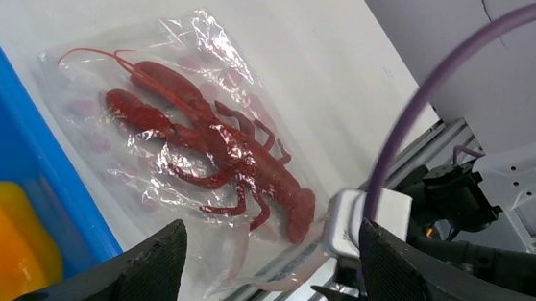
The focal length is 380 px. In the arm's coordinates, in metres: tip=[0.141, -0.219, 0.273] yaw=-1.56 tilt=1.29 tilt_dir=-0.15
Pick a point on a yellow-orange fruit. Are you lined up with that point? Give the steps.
Yellow-orange fruit: pixel (4, 237)
Going straight down, the gripper lands at: (137, 281)
Gap right in the picture ≈ -0.109 m
Gap up in the picture ≈ 0.021 m
Picture right, in the arm's axes = (cos(yaw), sin(yaw)) = (cos(-1.56), sin(-1.56)) = (0.011, -1.000)
Picture up, in the arm's axes = (-sin(yaw), cos(yaw)) = (1.000, 0.011)
Move = gap right · picture right + gap up · picture up = -0.109 · (0.011, -1.000) + 0.021 · (1.000, 0.011) = (0.020, 0.109) m
Goal = tip + move = (0.141, -0.219) + (0.020, 0.109) = (0.161, -0.110) m
Length of the move = √(0.020² + 0.109²) = 0.111 m
Lined up (within 0.02 m)? 0.111 ≥ 0.02, so no
